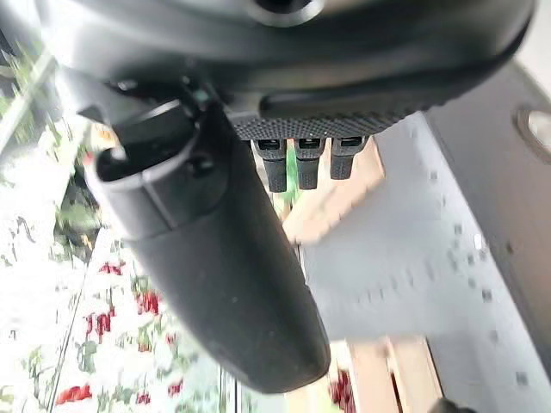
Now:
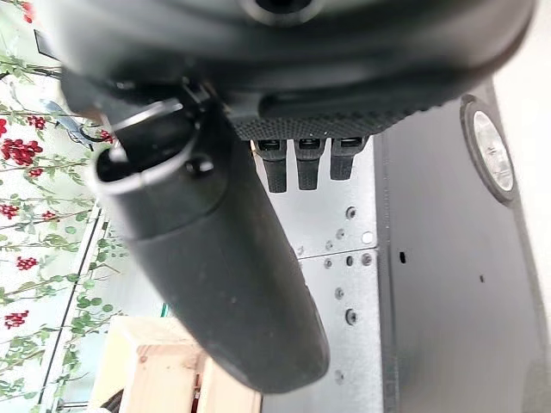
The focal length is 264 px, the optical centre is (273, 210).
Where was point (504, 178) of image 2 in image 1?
out of view
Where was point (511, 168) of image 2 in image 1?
out of view
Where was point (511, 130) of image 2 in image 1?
out of view
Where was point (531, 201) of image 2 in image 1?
out of view
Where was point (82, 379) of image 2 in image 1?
out of view
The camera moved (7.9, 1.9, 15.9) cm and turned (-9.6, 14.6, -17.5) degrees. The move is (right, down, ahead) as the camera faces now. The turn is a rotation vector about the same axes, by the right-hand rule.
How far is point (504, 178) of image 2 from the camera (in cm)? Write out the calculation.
Same point in image 1: out of view, so can't triangulate
Depth by eye ≈ 37.0 cm
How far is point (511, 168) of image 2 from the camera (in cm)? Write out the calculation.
Same point in image 1: out of view, so can't triangulate
Depth by eye ≈ 39.1 cm
